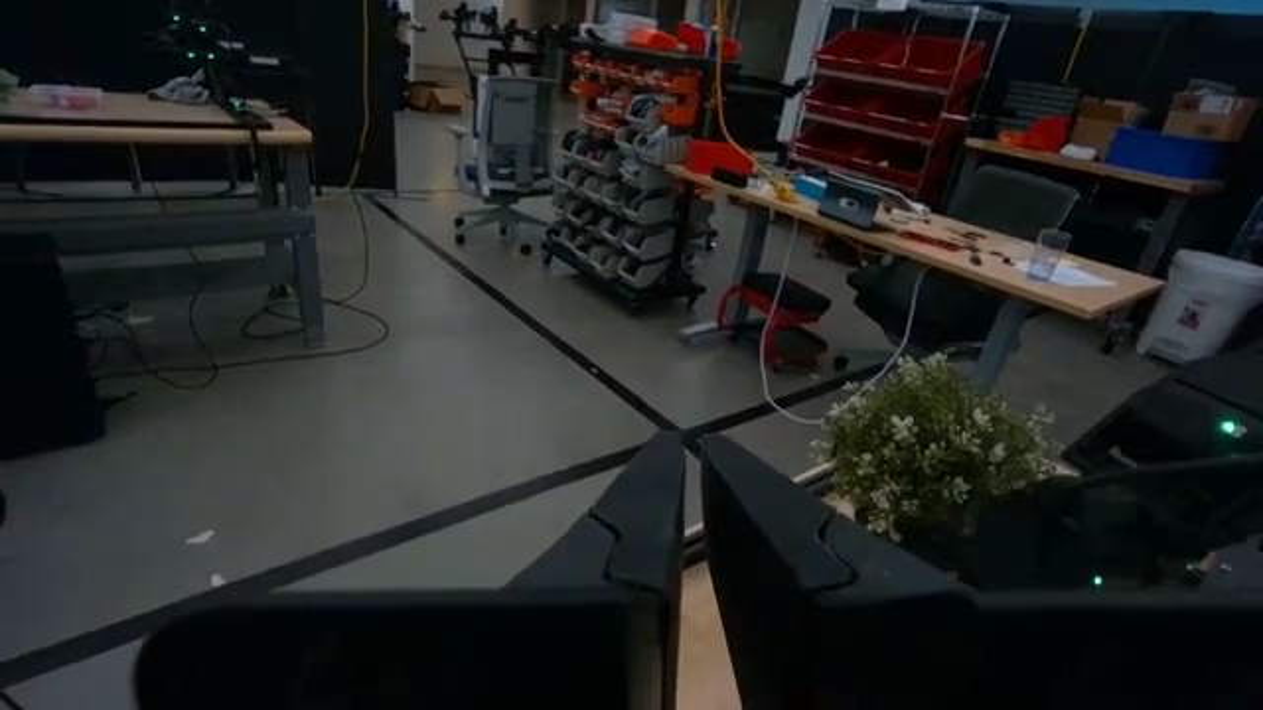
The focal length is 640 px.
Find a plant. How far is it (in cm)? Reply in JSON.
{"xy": [932, 446], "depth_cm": 49.1}
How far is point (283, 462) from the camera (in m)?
2.10
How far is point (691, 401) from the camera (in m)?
2.79
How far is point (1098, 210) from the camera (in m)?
3.95
